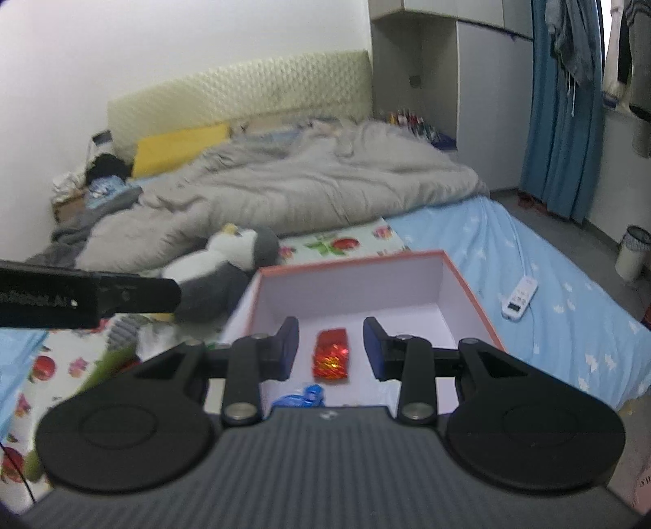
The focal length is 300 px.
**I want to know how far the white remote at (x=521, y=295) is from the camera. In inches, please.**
approximately 20.4 inches

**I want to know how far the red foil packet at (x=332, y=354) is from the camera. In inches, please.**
approximately 17.8 inches

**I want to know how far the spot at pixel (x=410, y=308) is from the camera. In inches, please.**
approximately 21.3 inches

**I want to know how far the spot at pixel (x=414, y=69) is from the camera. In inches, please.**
approximately 74.3 inches

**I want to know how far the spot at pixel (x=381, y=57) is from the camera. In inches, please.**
approximately 70.6 inches

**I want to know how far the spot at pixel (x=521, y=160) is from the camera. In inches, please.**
approximately 78.7 inches

